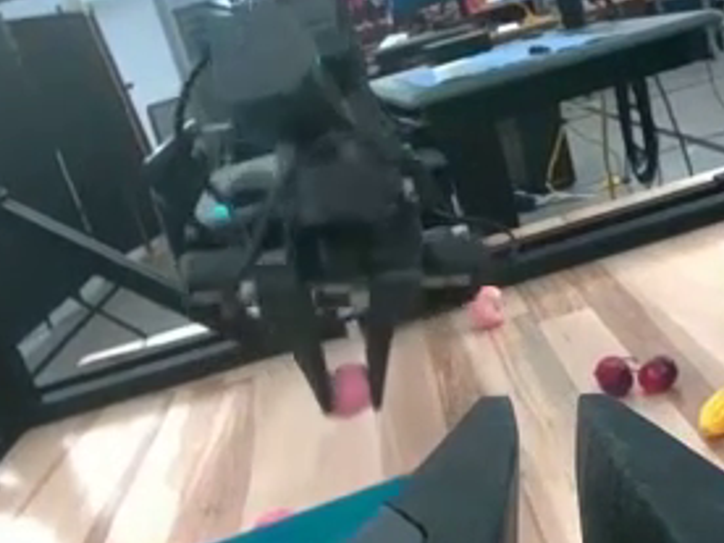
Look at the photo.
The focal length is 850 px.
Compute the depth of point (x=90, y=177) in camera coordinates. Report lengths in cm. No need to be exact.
408 centimetres or so.
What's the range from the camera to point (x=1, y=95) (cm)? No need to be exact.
Point (x=1, y=95) sits about 377 centimetres away.
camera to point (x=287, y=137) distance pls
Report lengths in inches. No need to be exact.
The camera is 19 inches from point (x=287, y=137).
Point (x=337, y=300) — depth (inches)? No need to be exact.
About 20 inches.
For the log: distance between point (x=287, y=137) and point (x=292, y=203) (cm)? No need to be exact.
The distance is about 4 centimetres.
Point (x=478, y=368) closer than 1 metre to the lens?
yes
